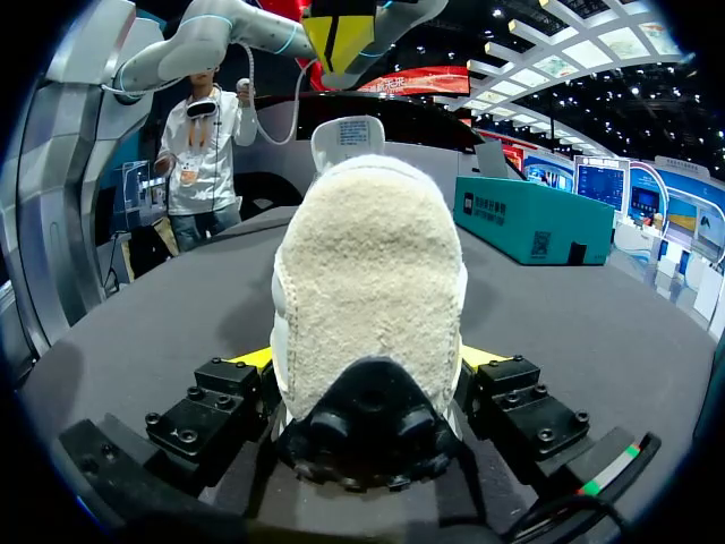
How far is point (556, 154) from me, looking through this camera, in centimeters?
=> Somewhere near 428.4 cm.
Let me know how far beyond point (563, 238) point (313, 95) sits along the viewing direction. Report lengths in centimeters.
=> 180.2 cm farther.
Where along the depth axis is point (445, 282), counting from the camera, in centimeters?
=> Estimated at 7.7 cm.
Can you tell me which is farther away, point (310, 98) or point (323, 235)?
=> The farther one is point (310, 98).
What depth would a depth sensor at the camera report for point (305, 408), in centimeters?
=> Roughly 6.6 cm from the viewpoint.
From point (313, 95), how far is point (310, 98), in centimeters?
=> Best guess: 3.6 cm.
